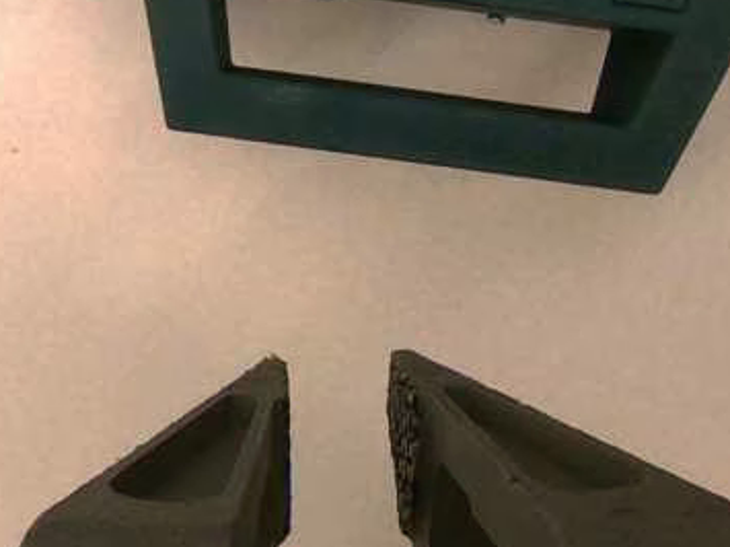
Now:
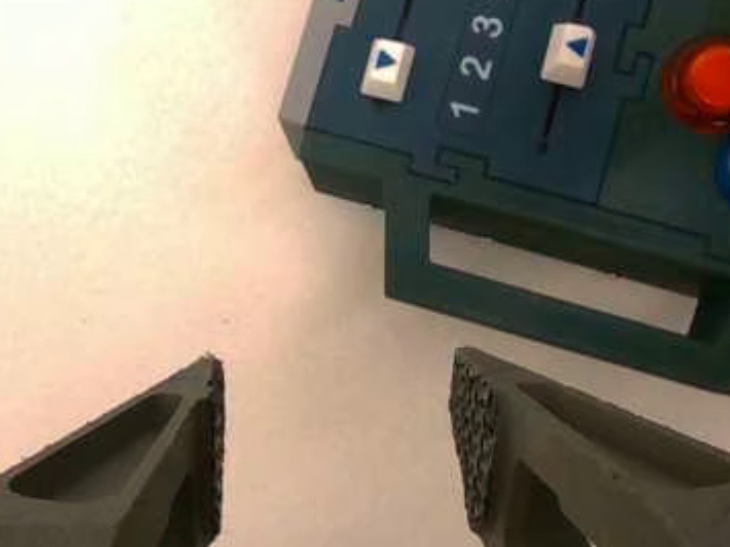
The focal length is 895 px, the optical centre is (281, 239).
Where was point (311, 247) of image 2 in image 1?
[102, 33]
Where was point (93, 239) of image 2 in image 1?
out of view
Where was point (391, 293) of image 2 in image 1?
[185, 126]
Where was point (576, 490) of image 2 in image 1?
on the gripper
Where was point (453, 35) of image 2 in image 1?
out of view
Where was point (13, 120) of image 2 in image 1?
out of view
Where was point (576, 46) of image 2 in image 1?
out of view
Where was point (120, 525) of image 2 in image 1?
on the gripper
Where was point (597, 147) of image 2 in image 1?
out of view
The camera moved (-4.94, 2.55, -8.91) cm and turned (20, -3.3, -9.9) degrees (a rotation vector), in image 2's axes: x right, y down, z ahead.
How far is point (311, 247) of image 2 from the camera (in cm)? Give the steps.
Same point in image 1: (102, 33)
Lens distortion: small
With the camera's turn undone = (102, 33) rotated by (-20, 3.3, 9.9) degrees = (169, 326)
Disparity in x = 169 - 311 = -142 px
Pixels from centre = 169 - 281 = -112 px
Depth = (focal length · move right - pixels from centre · move ahead) / disparity = (895 · (-4.94) - (-112) · (-8.91)) / (-142) = (-4421.3 - 997.92) / (-142) = -5419.22 / (-142) = 38.2 cm
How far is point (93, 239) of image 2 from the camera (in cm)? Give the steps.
Same point in image 1: out of view, so can't triangulate
Depth by eye ≈ 39.3 cm
